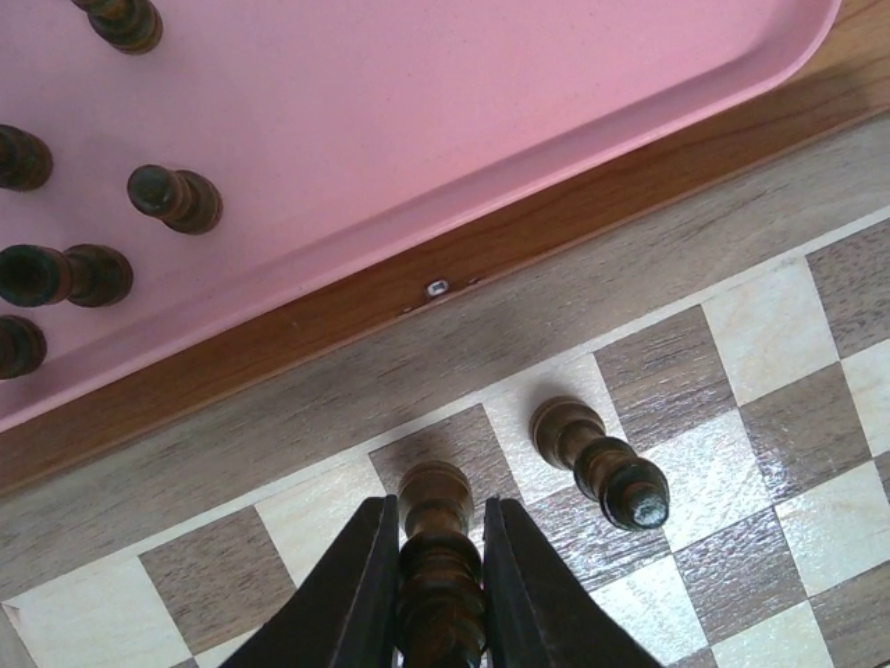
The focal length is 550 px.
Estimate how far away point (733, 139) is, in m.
0.159
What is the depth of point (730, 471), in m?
0.143
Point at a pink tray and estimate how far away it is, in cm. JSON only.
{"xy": [356, 128], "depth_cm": 14.7}
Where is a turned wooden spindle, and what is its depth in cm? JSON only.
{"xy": [622, 480], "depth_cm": 9.3}
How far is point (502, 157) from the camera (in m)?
0.151
